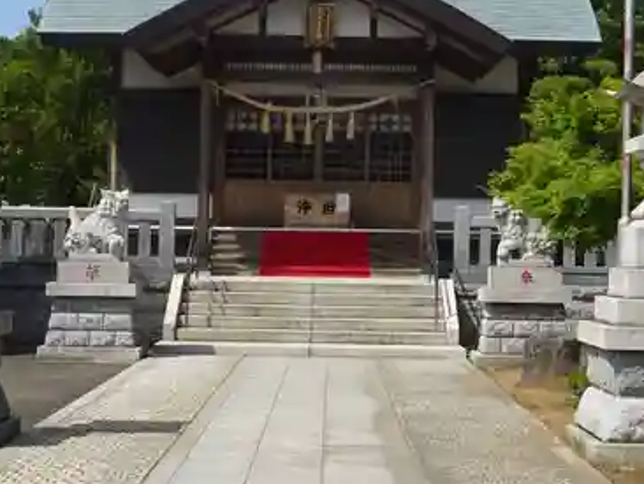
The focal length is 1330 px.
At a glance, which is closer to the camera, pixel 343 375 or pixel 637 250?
pixel 637 250

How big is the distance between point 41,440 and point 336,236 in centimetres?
1539

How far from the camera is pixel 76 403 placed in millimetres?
15201

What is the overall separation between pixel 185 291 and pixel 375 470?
519 inches

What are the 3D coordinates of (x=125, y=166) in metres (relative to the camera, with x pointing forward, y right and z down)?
(28.13, -4.14, -1.60)

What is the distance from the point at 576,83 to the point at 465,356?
6512 mm

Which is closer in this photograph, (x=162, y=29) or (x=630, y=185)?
(x=630, y=185)

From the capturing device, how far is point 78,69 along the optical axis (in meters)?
36.4

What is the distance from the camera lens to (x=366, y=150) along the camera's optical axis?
28.5 metres

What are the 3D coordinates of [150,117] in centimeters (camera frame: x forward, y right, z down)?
(2816, -363, -264)

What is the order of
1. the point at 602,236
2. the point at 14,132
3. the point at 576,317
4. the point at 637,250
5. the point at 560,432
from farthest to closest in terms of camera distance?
the point at 14,132 → the point at 576,317 → the point at 602,236 → the point at 560,432 → the point at 637,250

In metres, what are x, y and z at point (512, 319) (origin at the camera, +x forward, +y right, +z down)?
(20.81, 2.97, 1.20)

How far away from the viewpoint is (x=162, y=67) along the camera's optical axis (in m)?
27.6

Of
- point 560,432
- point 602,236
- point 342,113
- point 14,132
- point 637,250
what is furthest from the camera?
point 14,132

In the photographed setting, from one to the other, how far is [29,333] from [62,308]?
3.14 meters

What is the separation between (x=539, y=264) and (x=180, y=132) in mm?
9946

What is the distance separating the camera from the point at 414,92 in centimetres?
2694

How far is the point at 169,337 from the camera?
2238 centimetres

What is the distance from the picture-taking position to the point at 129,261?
2224 cm

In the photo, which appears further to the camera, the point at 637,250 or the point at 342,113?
the point at 342,113

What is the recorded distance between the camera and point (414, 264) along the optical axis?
2663 centimetres

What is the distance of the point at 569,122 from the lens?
19701mm

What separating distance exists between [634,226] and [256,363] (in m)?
9.15
